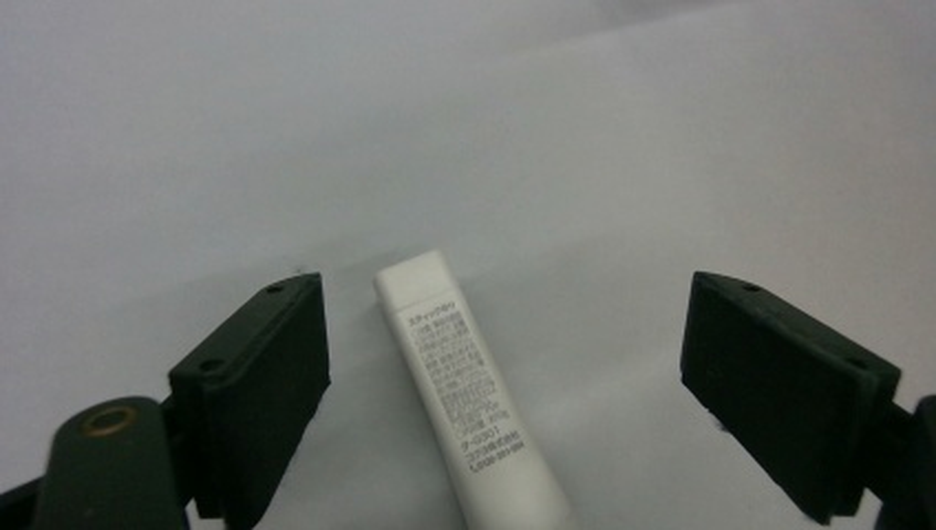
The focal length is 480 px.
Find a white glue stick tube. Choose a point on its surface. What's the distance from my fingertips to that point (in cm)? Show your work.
Where the fingertips would meet: at (511, 292), depth ≈ 11.2 cm
White glue stick tube: at (511, 497), depth ≈ 10.2 cm
Forward = object depth - fingertip depth = 10.2 - 11.2 = -1.0 cm
Right of the fingertips ≈ -0.1 cm
Down from the fingertips ≈ 4.3 cm
Distance = √(forward² + right² + down²) = √((-1.0)² + (-0.1)² + 4.3²) = 4.4 cm
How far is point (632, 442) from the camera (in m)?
0.13
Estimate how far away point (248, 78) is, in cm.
15.7
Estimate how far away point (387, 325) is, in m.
0.13
